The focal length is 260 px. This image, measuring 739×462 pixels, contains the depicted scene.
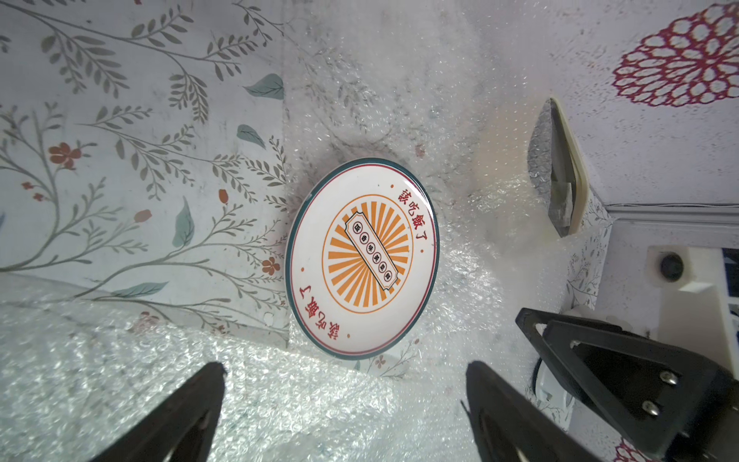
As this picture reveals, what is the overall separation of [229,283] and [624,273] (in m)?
0.937

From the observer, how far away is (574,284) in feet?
1.709

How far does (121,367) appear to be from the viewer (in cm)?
16.6

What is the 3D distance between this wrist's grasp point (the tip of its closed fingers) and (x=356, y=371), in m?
0.186

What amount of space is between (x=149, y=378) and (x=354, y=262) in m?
0.169

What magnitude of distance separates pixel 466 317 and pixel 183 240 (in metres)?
0.334

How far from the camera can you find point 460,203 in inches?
12.72

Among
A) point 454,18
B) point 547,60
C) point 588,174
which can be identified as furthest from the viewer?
point 588,174

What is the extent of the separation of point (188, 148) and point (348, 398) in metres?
0.250

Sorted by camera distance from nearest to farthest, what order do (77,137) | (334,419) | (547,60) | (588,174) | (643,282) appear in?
(77,137) < (334,419) < (547,60) < (588,174) < (643,282)

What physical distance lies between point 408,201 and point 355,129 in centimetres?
8.6

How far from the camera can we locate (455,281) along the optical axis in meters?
0.329

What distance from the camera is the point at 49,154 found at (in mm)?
145

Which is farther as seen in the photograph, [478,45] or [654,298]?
[654,298]

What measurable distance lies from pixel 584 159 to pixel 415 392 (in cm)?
58.7

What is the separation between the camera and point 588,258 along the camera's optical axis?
0.582 metres

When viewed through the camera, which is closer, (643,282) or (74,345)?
(74,345)

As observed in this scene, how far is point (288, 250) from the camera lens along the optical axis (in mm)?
207

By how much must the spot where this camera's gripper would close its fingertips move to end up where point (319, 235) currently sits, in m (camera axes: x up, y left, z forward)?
(0.045, 0.029, 0.132)

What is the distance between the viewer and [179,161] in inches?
6.89

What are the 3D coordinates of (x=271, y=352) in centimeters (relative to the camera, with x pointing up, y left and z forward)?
(-9.6, 6.7, 21.4)

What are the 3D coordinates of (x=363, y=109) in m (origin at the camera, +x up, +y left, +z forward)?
(0.105, -0.011, 0.243)

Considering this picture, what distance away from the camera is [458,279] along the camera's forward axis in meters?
0.332

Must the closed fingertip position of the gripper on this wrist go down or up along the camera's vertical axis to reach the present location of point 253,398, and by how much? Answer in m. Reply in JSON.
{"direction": "down", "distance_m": 0.079}

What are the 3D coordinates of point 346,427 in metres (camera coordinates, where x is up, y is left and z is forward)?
(-0.187, 0.005, 0.260)

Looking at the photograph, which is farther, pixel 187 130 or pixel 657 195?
pixel 657 195

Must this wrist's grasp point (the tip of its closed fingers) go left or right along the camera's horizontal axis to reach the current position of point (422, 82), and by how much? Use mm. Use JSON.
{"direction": "right", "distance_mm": 75}
